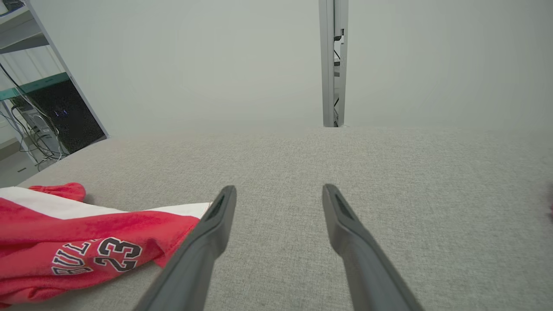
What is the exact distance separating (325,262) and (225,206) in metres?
0.123

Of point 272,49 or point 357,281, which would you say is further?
point 272,49

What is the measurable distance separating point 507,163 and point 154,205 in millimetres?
438

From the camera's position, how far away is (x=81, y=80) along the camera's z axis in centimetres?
80.1

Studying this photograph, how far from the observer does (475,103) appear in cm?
52.3

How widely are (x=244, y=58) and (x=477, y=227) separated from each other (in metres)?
0.616

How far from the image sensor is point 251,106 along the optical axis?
69.5 centimetres

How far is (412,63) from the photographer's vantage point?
0.518 m

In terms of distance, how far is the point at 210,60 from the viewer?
0.645 m

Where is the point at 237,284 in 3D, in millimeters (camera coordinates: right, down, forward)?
(-30, 104, 170)

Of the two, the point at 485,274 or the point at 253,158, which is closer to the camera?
the point at 485,274

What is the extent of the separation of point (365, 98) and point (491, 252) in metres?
0.502

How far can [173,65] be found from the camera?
0.682 m

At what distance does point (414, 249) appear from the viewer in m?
0.173

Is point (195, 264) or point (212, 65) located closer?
point (195, 264)

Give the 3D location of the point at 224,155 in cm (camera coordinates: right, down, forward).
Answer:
(-8.1, 0.1, 34.3)

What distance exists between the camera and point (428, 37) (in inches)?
18.91
